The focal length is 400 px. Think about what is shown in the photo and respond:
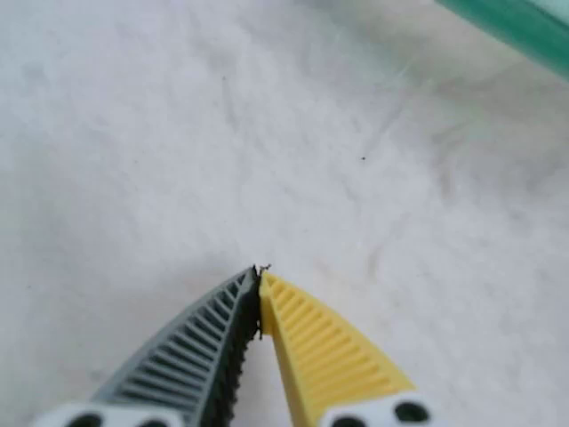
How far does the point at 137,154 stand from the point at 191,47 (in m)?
0.049

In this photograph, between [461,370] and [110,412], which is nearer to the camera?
[110,412]

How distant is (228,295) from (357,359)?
0.041 metres

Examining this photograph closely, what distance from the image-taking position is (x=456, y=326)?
135mm

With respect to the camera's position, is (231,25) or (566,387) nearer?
(566,387)

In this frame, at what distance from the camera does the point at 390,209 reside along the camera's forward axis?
0.145 m

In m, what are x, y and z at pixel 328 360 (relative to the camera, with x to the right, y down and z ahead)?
(0.010, 0.034, 0.092)

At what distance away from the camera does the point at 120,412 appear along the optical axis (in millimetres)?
72

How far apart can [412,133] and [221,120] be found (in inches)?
2.93

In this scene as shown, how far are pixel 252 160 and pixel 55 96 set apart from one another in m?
0.091

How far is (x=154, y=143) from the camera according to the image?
0.539 feet

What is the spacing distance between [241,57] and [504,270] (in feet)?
0.421

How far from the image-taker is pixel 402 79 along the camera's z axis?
0.153 m

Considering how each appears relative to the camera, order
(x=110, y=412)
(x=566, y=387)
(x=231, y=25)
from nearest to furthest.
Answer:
(x=110, y=412) < (x=566, y=387) < (x=231, y=25)

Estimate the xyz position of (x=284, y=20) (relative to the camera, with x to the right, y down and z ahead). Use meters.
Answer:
(-0.001, -0.080, 0.166)

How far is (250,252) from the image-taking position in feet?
0.493

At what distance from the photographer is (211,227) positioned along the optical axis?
6.10 inches

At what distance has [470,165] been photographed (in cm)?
14.5

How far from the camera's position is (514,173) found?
0.142m

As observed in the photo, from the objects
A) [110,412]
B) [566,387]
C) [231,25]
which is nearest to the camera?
[110,412]

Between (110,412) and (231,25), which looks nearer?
(110,412)

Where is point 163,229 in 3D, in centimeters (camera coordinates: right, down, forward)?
(-4.8, 0.6, 15.8)
